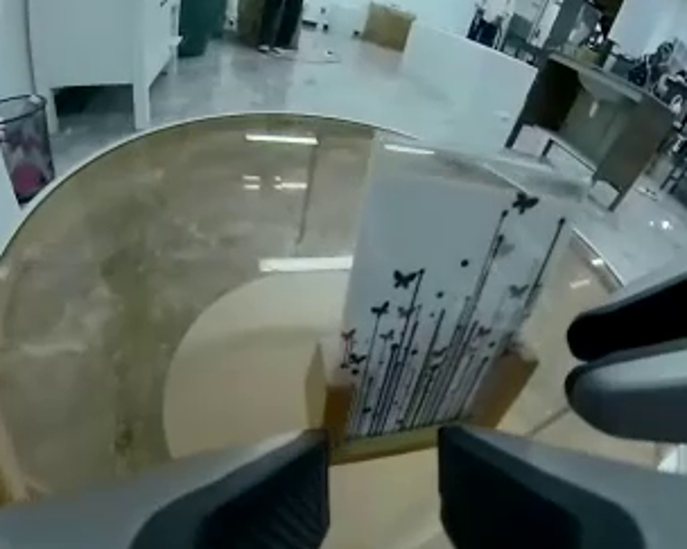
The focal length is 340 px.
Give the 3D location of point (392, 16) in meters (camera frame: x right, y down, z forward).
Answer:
(0.630, -3.679, 4.078)

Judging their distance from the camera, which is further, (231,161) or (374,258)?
(231,161)

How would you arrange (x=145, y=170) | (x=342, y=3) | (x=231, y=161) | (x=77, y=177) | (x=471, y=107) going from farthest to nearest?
(x=342, y=3) > (x=471, y=107) > (x=231, y=161) > (x=145, y=170) > (x=77, y=177)

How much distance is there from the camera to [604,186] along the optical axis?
5.836 ft

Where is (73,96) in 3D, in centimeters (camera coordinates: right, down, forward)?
(-136.5, -85.9, 135.1)

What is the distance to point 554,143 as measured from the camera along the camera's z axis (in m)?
1.962

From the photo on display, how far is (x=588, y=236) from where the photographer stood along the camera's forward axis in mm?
1377

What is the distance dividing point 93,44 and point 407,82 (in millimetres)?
2536

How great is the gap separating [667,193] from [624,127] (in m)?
2.464

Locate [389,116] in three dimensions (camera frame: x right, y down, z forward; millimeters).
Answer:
(273, -969, 1939)

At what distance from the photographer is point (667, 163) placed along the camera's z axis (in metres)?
2.835

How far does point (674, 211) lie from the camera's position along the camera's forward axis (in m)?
2.249

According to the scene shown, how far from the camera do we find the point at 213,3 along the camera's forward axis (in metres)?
1.901

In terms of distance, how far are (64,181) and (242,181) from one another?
0.735 feet

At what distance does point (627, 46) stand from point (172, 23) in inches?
196.09

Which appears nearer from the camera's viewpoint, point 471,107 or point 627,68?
point 471,107

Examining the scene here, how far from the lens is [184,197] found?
1.275 feet

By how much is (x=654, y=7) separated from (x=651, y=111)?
3480 millimetres

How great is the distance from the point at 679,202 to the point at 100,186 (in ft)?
14.627

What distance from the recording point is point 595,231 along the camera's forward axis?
143.7 centimetres

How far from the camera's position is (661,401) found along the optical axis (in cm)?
6.6

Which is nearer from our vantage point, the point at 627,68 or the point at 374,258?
the point at 374,258

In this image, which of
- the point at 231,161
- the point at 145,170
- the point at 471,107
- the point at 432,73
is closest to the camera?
the point at 145,170
